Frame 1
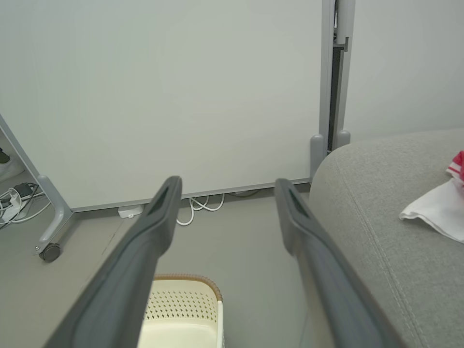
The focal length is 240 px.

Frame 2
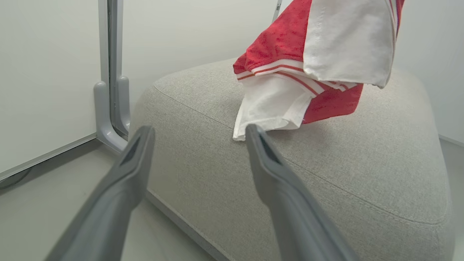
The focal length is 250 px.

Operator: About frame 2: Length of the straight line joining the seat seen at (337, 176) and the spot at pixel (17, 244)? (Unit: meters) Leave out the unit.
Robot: 0.630
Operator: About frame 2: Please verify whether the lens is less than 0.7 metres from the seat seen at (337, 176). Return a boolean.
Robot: true
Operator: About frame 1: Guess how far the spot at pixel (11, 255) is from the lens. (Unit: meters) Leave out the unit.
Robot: 0.853
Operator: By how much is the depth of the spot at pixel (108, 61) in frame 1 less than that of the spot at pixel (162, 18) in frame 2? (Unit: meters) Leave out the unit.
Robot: 0.129
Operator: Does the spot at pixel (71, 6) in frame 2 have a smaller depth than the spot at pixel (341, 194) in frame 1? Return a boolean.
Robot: false
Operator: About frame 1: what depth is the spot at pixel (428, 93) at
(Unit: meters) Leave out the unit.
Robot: 0.649
